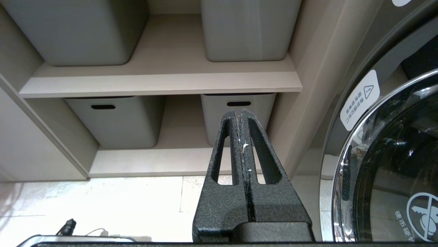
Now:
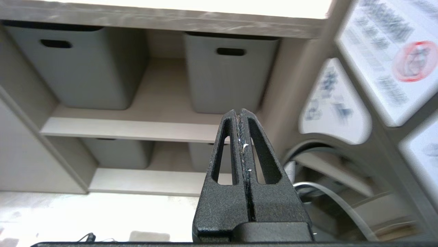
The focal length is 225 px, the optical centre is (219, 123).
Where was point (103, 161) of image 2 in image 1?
[104, 141]
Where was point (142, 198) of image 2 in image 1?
[152, 181]
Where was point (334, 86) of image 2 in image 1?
out of view
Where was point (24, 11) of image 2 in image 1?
out of view
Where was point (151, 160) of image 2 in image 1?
[160, 136]
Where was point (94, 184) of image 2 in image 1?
[95, 168]
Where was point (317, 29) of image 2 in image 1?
out of view
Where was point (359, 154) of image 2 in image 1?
out of view
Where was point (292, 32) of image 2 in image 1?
out of view
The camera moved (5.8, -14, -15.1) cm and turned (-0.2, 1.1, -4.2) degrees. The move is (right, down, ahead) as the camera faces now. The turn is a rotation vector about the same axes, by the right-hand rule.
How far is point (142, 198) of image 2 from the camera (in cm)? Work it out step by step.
Match in image 1: (152, 181)
Lens distortion: small
Corrected for the turn = (152, 181) rotated by (0.2, -1.1, 4.2) degrees = (143, 175)
Disparity in y = 175 - 198 = -23 px
Pixels from centre = 175 - 123 = 52 px
Depth = (focal length · move down - pixels from centre · move ahead) / disparity = (225 · (-14) - 52 · (-15.1)) / (-23) = (-3150 - (-785.2)) / (-23) = -2364.8 / (-23) = 102.8 cm
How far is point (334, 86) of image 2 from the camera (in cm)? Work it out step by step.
Match in image 1: out of view, so can't triangulate
Estimated depth ≈ 31.5 cm
